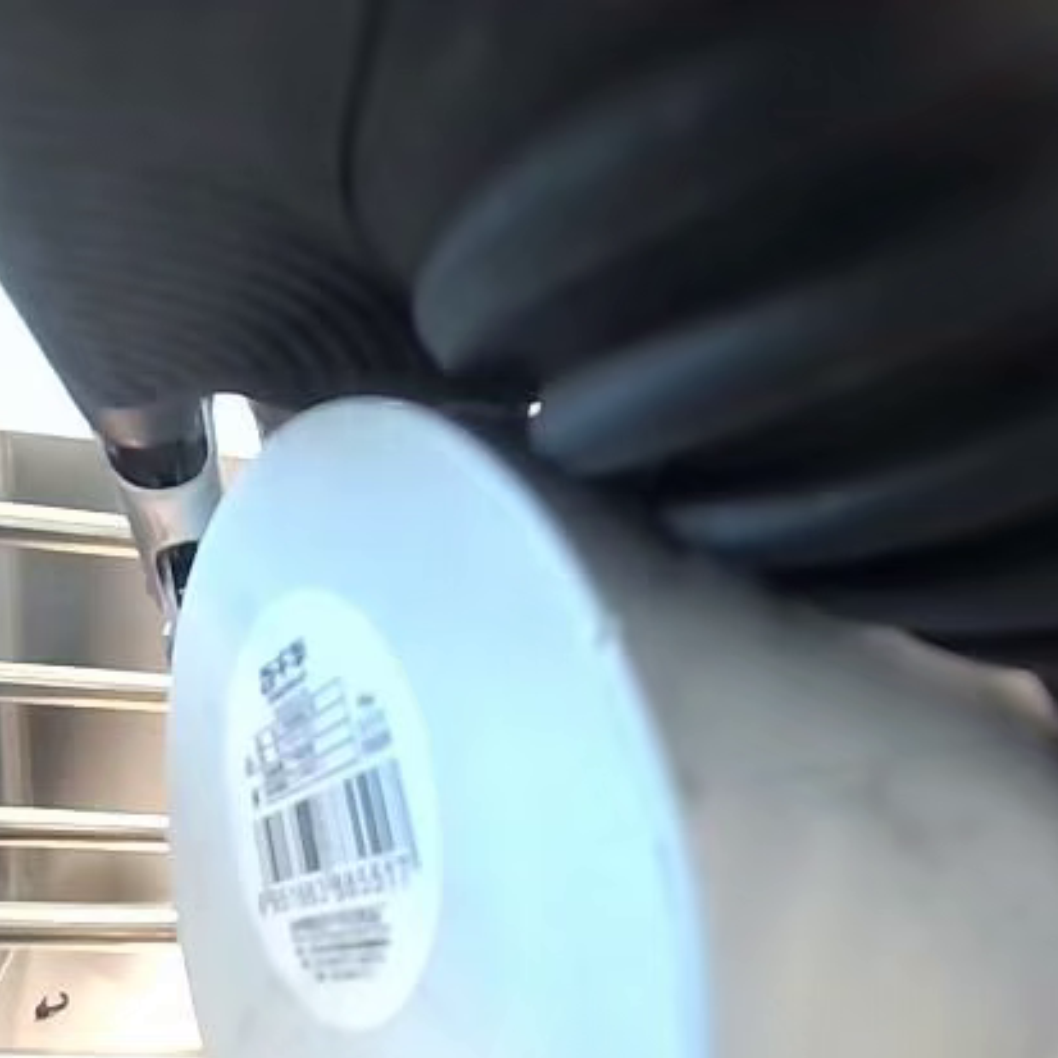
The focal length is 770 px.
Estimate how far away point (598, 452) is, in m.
0.061
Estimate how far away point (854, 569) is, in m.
0.062
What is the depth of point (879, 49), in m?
0.040
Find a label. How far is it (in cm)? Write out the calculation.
Pixel: (336, 844)
Edge pixels: (322, 592), (348, 1026)
Size in the image = √((348 − 322)² + (1026 − 592)²) = 435 px
Physical size ≈ 4.3 cm
Distance from the camera = focal length × physical size ÷ size in the image = 770 × 4.3 ÷ 435 = 7.6 cm
